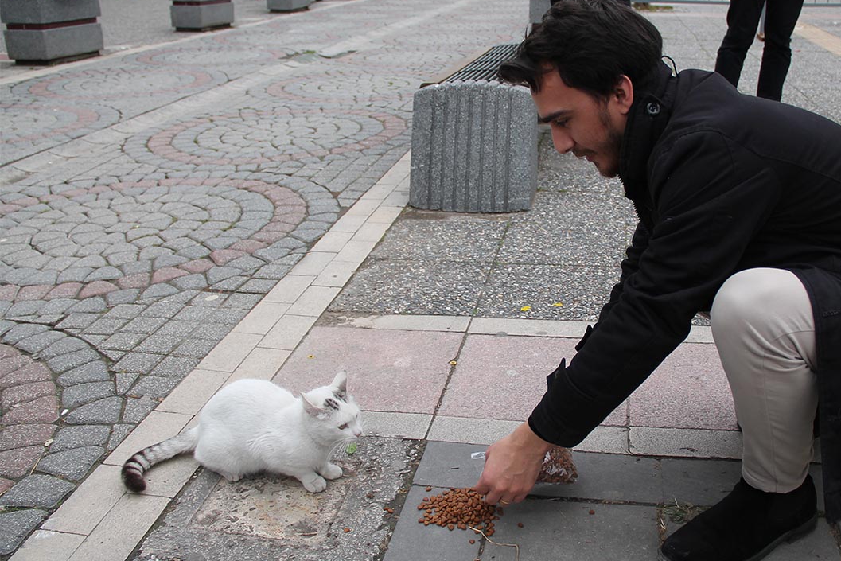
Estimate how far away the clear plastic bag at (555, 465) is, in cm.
239.8
